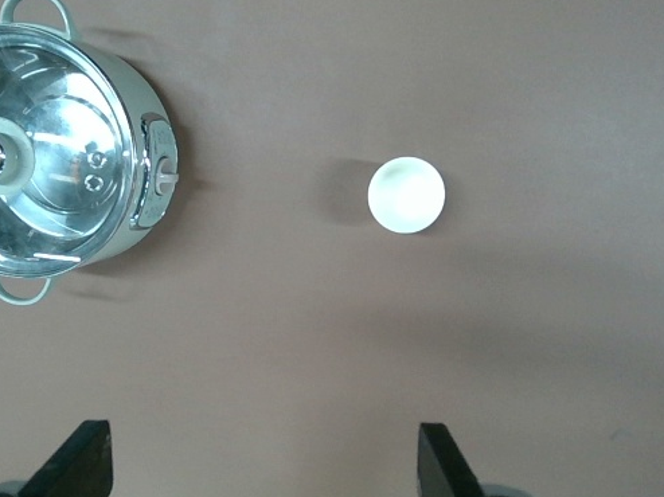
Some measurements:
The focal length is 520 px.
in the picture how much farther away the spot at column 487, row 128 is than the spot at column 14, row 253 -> Approximately 0.091 metres
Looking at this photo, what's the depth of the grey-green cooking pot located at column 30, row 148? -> Approximately 0.449 metres
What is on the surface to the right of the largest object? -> A small round white object
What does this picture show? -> A pot-like electric cooker with a clear lid and a small round white object sit on a plain brownish-grey surface, with two dark gripper fingers at the bottom edge.
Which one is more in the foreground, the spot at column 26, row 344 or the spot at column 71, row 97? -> The spot at column 71, row 97
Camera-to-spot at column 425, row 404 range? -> Approximately 0.661 metres
